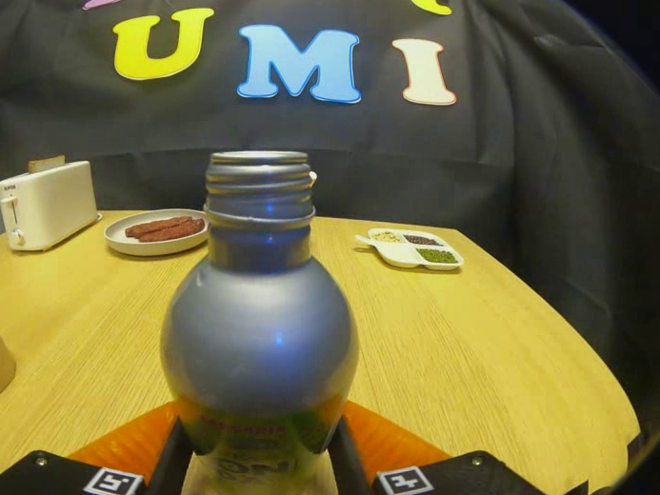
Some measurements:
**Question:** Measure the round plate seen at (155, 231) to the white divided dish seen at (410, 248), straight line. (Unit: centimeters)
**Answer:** Approximately 42.9 cm.

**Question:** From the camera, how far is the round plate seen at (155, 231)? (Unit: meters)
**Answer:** Approximately 0.475 m.

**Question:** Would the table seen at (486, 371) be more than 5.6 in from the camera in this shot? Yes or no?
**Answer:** Yes.

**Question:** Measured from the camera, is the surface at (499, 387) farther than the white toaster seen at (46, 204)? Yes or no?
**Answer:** No.

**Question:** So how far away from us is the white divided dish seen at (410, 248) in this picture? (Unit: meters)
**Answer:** Approximately 0.496 m.

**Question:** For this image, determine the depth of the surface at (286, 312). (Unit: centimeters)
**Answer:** Approximately 7.4 cm.

